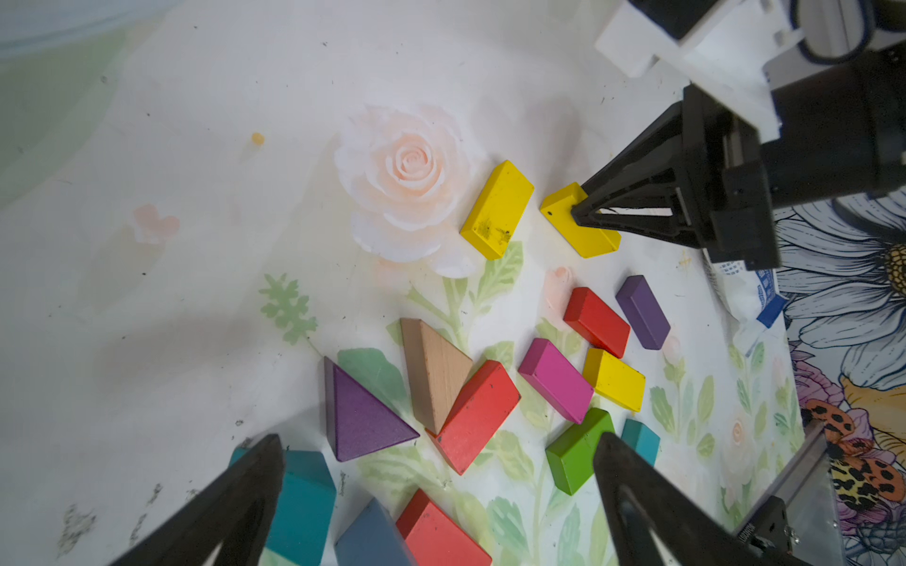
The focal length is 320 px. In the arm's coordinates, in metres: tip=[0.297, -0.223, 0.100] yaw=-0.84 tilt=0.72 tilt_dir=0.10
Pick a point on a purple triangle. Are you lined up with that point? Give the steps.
Purple triangle: at (366, 427)
Where the gripper would land if lowered straight down: (381, 397)
Error right in the image: about -0.008 m
Error up in the image: about -0.012 m
Image right, in the arm's axes = (cos(yaw), sin(yaw)) = (cos(-0.84), sin(-0.84)) = (0.667, -0.745)
Image up, in the arm's axes = (-sin(yaw), cos(yaw)) = (0.745, 0.667)
Move = error right * image right + error up * image up = -0.008 * (0.667, -0.745) + (-0.012) * (0.745, 0.667) = (-0.014, -0.002) m
Target = tip + move = (0.297, -0.223) + (-0.014, -0.002) = (0.283, -0.225) m
Length of the move = sqrt((-0.014)^2 + (-0.002)^2) = 0.014 m
Lined up (within 0.02 m)? 0.014 < 0.02, so yes
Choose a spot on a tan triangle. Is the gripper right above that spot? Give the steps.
Tan triangle: at (439, 366)
Where the gripper would land if lowered straight down: (381, 397)
Error right in the image: about 0.031 m
Error up in the image: about 0.011 m
Image right, in the arm's axes = (cos(yaw), sin(yaw)) = (cos(-0.84), sin(-0.84)) = (0.667, -0.745)
Image up, in the arm's axes = (-sin(yaw), cos(yaw)) = (0.745, 0.667)
Move = error right * image right + error up * image up = 0.031 * (0.667, -0.745) + 0.011 * (0.745, 0.667) = (0.029, -0.016) m
Target = tip + move = (0.297, -0.223) + (0.029, -0.016) = (0.326, -0.239) m
Length of the move = sqrt(0.029^2 + (-0.016)^2) = 0.033 m
Lined up (within 0.02 m)? 0.033 >= 0.02, so no
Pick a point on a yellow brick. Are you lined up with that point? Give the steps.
Yellow brick: at (501, 203)
Where the gripper would land if lowered straight down: (381, 397)
Error right in the image: about 0.088 m
Error up in the image: about 0.107 m
Image right, in the arm's axes = (cos(yaw), sin(yaw)) = (cos(-0.84), sin(-0.84)) = (0.667, -0.745)
Image up, in the arm's axes = (-sin(yaw), cos(yaw)) = (0.745, 0.667)
Move = error right * image right + error up * image up = 0.088 * (0.667, -0.745) + 0.107 * (0.745, 0.667) = (0.138, 0.006) m
Target = tip + move = (0.297, -0.223) + (0.138, 0.006) = (0.435, -0.217) m
Length of the move = sqrt(0.138^2 + 0.006^2) = 0.138 m
Lined up (within 0.02 m)? 0.138 >= 0.02, so no
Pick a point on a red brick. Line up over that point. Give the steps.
Red brick: at (590, 317)
Where the gripper would land if lowered straight down: (381, 397)
Error right in the image: about 0.173 m
Error up in the image: about 0.031 m
Image right, in the arm's axes = (cos(yaw), sin(yaw)) = (cos(-0.84), sin(-0.84)) = (0.667, -0.745)
Image up, in the arm's axes = (-sin(yaw), cos(yaw)) = (0.745, 0.667)
Move = error right * image right + error up * image up = 0.173 * (0.667, -0.745) + 0.031 * (0.745, 0.667) = (0.138, -0.108) m
Target = tip + move = (0.297, -0.223) + (0.138, -0.108) = (0.435, -0.331) m
Length of the move = sqrt(0.138^2 + (-0.108)^2) = 0.175 m
Lined up already (within 0.02 m)? 0.175 >= 0.02, so no
